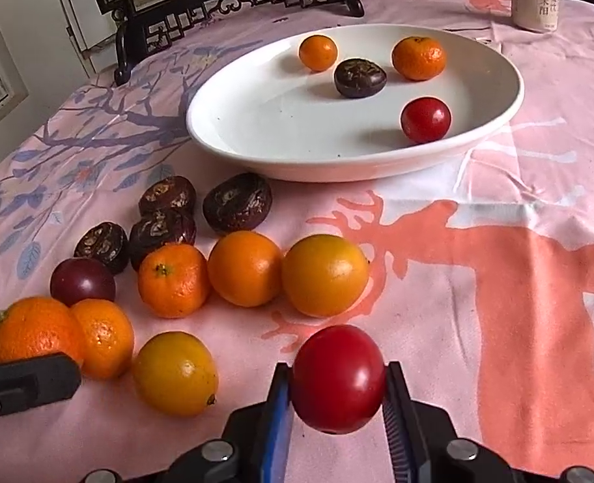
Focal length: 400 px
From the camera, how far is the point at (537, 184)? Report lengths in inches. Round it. 8
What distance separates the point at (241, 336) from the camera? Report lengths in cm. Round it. 18
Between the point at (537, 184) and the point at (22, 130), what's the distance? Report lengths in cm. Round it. 148
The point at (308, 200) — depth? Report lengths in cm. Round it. 24
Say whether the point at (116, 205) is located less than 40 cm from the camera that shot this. Yes
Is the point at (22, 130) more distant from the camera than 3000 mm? No
